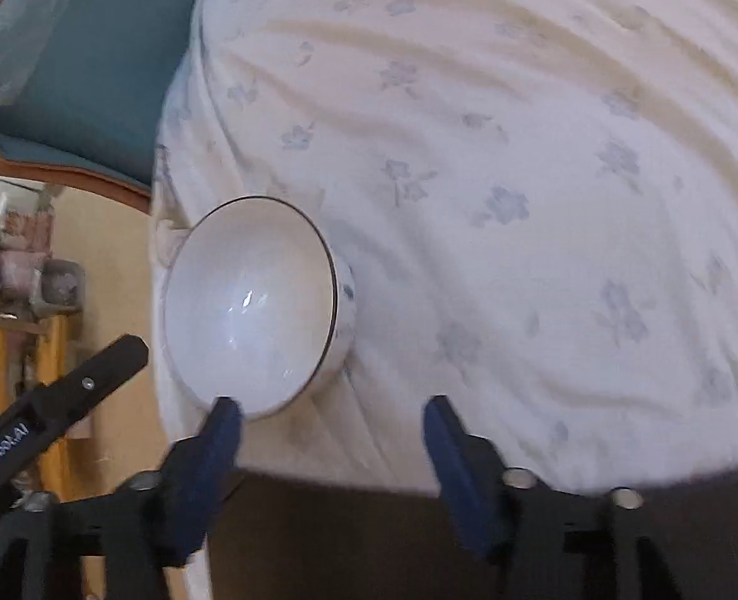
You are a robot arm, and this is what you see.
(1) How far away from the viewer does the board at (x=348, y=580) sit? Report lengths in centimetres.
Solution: 18.7 centimetres, roughly.
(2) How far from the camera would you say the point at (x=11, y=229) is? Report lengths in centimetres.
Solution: 131.3 centimetres.
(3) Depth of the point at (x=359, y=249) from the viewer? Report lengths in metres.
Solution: The depth is 0.217 metres.
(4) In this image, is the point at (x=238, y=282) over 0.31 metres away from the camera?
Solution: No
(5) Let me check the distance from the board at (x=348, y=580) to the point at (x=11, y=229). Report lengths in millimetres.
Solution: Estimated: 2179 millimetres.
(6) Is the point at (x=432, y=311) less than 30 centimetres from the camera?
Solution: Yes
